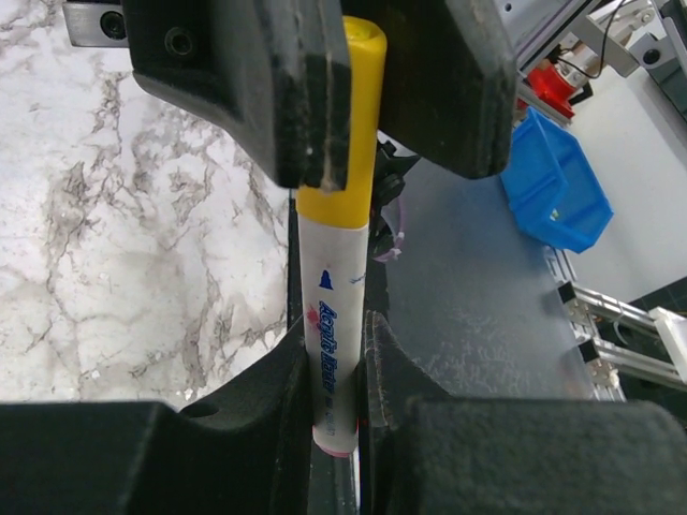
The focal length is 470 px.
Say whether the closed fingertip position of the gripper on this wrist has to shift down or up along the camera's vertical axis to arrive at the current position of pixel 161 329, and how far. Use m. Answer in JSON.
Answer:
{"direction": "down", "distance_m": 0.039}

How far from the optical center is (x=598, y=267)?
7.723ft

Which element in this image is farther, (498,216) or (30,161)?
(498,216)

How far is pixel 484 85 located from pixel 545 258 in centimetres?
84.6

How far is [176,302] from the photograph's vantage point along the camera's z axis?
0.404 m

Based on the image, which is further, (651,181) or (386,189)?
(651,181)

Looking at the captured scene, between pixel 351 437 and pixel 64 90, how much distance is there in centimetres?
48.5

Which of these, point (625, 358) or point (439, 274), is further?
point (625, 358)

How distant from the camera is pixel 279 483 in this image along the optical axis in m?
0.066

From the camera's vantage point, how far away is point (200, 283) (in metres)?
0.426

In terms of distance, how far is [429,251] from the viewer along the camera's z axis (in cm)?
64.6

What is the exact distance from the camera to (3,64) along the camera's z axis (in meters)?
0.441

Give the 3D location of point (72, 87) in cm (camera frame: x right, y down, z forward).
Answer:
(-26.7, -16.8, 46.9)

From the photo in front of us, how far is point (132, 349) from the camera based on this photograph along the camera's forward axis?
1.190 ft

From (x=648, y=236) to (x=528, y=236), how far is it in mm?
1772

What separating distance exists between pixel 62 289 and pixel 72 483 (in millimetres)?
382

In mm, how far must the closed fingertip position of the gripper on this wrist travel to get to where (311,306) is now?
45

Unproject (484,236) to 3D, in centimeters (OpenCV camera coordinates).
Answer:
(23.2, -3.4, 75.4)

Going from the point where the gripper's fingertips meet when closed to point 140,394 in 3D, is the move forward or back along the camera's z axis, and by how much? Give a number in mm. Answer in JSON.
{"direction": "forward", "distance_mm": 199}

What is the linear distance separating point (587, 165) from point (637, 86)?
6.770ft

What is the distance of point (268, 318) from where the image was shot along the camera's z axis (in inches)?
17.56

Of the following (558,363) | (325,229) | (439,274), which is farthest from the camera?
(558,363)

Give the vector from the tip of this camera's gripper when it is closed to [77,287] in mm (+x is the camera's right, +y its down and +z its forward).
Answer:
(-205, 3, 217)

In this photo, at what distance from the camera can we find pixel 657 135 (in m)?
2.292

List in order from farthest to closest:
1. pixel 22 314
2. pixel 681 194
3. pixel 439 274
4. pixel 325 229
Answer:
1. pixel 681 194
2. pixel 439 274
3. pixel 22 314
4. pixel 325 229

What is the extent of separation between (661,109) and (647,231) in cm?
65.7

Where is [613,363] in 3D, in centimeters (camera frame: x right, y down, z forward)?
(46.1, 18.1, 76.8)
